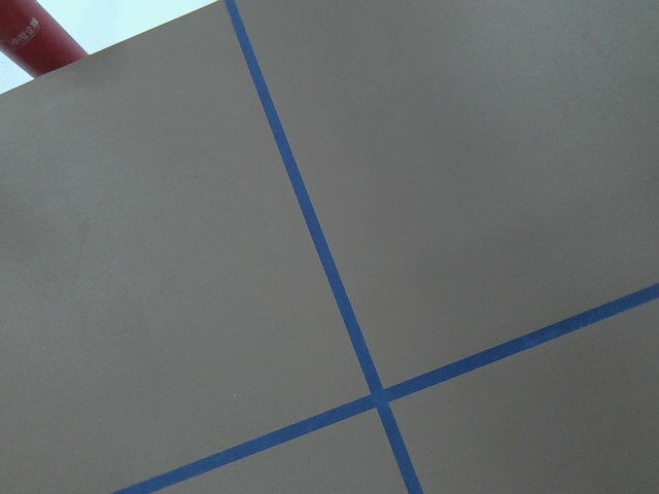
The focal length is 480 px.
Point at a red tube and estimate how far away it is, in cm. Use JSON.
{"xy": [35, 41], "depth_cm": 49.2}
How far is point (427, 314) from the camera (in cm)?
37.5
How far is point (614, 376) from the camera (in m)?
0.347
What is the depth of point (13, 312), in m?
0.422
